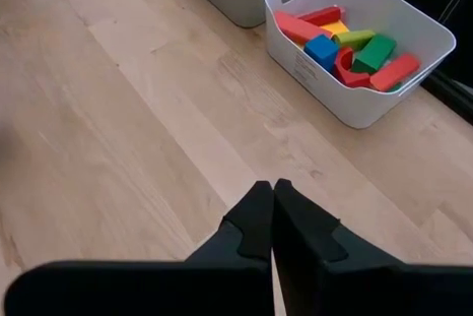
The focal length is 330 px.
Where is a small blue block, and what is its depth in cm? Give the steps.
Pixel: (320, 48)
Opposite edges: (311, 39), (334, 60)
Apparent size = √((334 − 311)² + (60 − 39)²) = 31 px
Actual size ≈ 3.6 cm
Distance from the camera = focal length × actual size ÷ apparent size = 330 × 3.6 ÷ 31 = 38.3 cm
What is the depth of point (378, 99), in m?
0.338
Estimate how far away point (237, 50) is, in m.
0.460
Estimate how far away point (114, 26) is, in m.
0.480
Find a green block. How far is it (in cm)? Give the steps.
Pixel: (373, 57)
Opposite edges: (363, 49), (384, 63)
Apparent size = √((384 − 363)² + (63 − 49)²) = 25 px
Actual size ≈ 3.1 cm
Distance from the camera = focal length × actual size ÷ apparent size = 330 × 3.1 ÷ 25 = 40.9 cm
